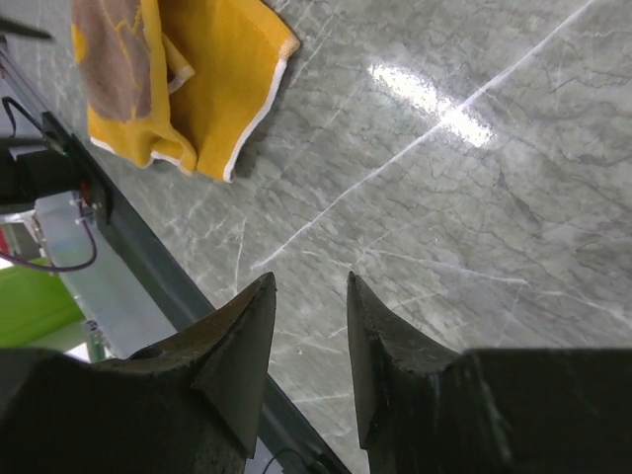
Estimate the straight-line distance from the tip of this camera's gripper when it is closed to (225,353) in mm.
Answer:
71

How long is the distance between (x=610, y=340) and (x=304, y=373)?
0.783 ft

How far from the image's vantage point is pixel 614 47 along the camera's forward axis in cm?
13.1

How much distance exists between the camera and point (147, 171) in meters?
0.42

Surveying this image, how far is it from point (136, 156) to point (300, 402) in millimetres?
273

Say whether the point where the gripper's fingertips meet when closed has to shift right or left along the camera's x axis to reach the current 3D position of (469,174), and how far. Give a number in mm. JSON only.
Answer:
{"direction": "right", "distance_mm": 73}

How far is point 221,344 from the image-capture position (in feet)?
0.27

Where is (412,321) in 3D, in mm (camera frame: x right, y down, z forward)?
(54, 52, 236)

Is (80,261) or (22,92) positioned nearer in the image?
(22,92)

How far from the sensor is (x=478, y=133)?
0.560 ft

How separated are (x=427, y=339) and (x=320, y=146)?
17.0cm

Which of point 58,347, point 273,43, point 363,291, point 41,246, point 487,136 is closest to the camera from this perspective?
point 363,291

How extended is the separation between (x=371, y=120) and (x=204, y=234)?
229 millimetres

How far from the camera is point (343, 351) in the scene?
0.29 metres

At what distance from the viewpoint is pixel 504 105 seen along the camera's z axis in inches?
6.30

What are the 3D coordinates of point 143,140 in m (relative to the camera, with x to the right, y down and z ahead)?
(-0.151, -0.079, 0.324)

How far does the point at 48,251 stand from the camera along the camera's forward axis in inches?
38.05

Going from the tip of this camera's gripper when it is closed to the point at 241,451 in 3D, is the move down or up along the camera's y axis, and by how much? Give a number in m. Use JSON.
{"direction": "down", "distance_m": 0.035}

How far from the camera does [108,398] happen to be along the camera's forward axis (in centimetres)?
4.4

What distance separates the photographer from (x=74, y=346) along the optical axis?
124.8 cm

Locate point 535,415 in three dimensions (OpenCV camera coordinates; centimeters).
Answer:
(1.7, 1.4, 3.0)

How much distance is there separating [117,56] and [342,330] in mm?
273

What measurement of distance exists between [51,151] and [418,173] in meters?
0.55

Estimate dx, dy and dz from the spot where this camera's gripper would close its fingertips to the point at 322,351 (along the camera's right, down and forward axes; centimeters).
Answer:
(0.4, 7.4, 16.1)

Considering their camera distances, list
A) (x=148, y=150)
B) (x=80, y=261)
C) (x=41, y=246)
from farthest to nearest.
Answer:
(x=41, y=246) > (x=80, y=261) > (x=148, y=150)

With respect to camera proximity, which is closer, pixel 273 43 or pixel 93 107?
pixel 273 43
